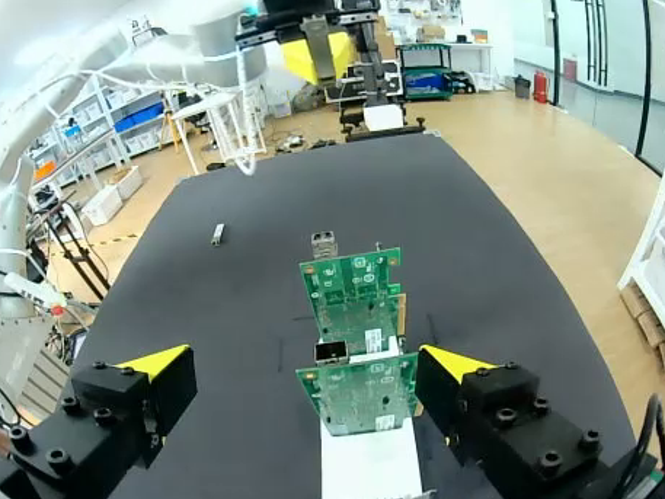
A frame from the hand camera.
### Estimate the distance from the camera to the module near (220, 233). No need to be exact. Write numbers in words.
forty-nine centimetres

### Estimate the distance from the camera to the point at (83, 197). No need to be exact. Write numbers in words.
three hundred six centimetres

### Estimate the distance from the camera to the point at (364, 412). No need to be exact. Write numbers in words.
eighteen centimetres

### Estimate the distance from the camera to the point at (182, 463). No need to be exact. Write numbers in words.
twenty-two centimetres

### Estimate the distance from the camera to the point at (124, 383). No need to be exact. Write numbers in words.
six centimetres

